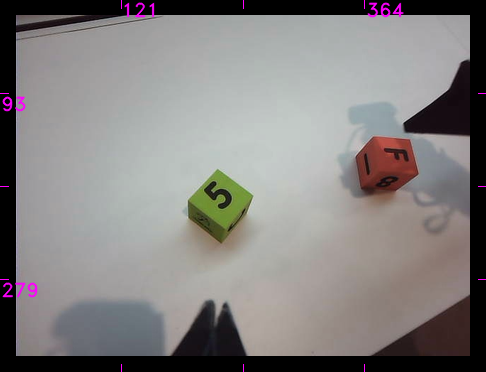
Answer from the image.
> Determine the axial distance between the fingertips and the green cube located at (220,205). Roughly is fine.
Roughly 22 centimetres
